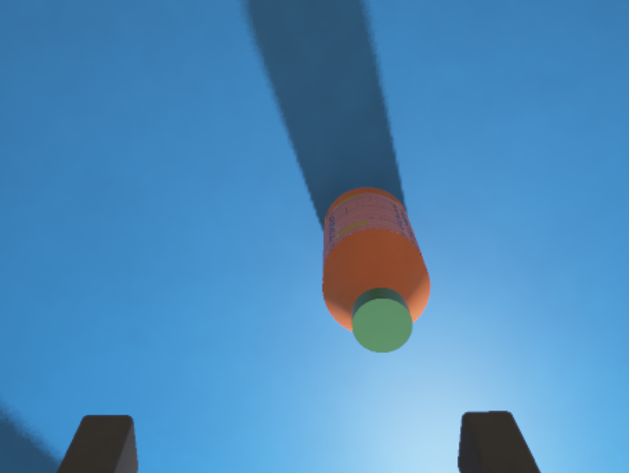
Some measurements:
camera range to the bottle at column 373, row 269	346 mm
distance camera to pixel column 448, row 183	454 mm
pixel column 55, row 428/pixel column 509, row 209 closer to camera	pixel column 509, row 209
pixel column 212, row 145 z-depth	448 mm
